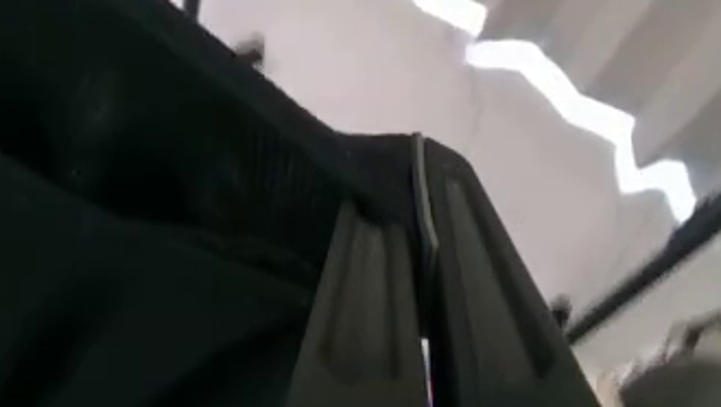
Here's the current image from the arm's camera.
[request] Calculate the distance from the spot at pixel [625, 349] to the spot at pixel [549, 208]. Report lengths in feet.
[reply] Approx. 0.9 feet.
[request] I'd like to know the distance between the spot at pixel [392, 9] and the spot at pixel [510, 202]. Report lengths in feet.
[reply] Approx. 1.7 feet.
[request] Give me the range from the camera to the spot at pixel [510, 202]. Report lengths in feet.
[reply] Approx. 4.4 feet.
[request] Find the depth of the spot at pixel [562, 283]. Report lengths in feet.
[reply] Approx. 4.1 feet.
